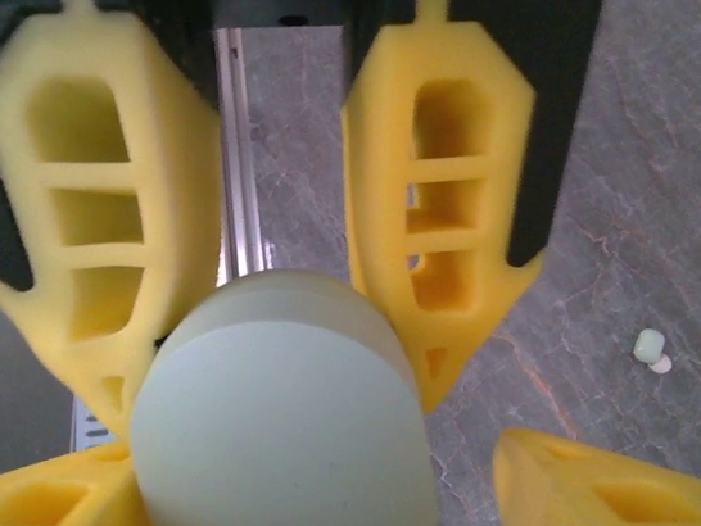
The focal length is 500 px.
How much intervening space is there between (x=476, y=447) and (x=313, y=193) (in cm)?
21.6

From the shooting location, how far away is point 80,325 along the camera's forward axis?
0.07 metres

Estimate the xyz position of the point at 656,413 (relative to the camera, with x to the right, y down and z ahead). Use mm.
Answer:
(191, 94, 315)

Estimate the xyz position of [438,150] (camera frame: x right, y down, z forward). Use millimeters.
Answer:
(13, -16, 73)

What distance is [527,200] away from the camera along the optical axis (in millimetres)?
71

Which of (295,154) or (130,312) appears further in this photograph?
(295,154)

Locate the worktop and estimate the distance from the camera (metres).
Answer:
[641,153], 0.358 metres

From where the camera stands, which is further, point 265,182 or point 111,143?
point 265,182

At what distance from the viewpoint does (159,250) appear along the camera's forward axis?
6.7 centimetres

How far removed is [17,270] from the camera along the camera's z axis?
0.07 m

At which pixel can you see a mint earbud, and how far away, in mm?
[651, 345], 314 mm

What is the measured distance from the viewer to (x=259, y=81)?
426 mm

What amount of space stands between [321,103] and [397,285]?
36.2cm

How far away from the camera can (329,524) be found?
67 millimetres

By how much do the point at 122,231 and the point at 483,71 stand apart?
5.4 cm

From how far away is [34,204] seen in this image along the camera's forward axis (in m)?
0.06

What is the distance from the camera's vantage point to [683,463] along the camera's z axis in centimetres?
30.6

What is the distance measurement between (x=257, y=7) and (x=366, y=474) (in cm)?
8.1

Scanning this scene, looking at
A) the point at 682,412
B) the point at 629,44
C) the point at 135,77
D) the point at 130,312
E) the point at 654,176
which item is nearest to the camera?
the point at 135,77
